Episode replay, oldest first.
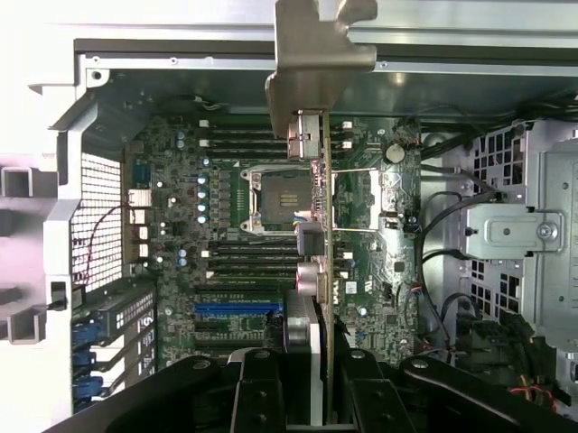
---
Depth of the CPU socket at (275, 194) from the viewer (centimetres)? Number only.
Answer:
37.9
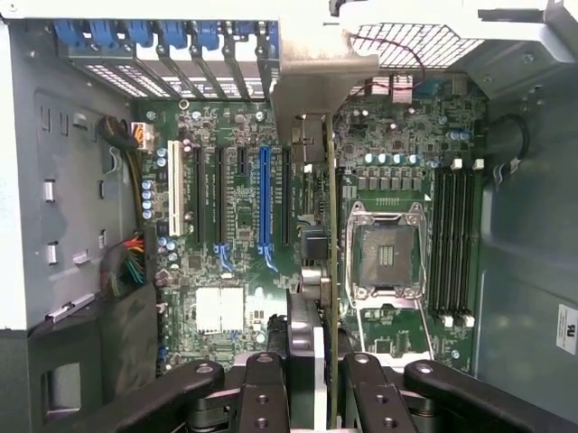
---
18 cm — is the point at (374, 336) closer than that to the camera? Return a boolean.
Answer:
False
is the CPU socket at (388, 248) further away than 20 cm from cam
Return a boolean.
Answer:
True
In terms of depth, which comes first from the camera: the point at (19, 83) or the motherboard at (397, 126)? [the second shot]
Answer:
point at (19, 83)
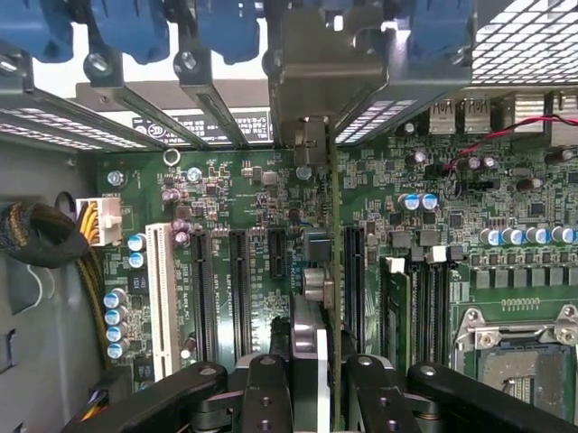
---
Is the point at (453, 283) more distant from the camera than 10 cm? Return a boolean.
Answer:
True
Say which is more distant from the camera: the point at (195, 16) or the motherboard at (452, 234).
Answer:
motherboard at (452, 234)
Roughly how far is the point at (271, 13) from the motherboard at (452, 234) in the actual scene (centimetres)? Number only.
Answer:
16.0
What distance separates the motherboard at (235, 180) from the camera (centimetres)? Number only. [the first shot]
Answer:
38.0
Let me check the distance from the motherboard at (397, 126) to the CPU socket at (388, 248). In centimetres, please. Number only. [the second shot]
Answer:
11.4
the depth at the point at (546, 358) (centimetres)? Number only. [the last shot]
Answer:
20.0
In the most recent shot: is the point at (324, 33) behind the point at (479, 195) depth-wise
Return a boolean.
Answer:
False
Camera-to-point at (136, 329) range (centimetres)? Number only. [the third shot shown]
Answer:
19.2
